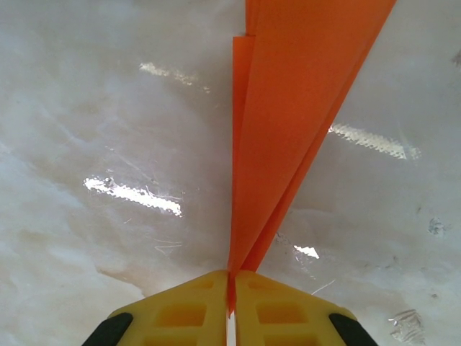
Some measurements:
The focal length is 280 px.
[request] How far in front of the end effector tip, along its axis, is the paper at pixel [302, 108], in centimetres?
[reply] 2.2
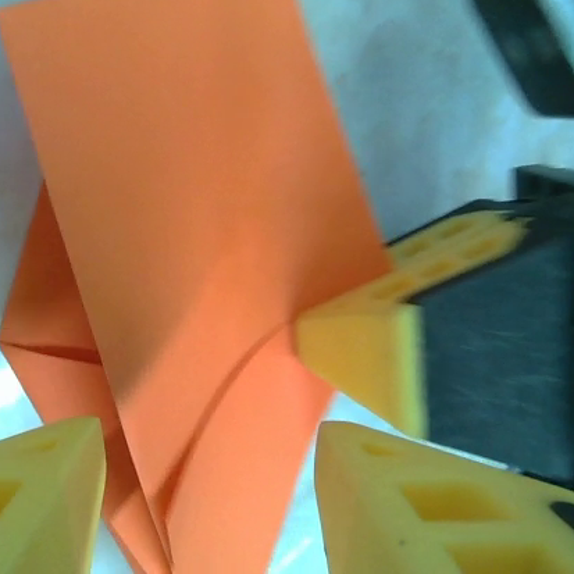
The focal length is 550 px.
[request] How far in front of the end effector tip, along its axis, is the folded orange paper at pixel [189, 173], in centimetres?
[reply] 5.2
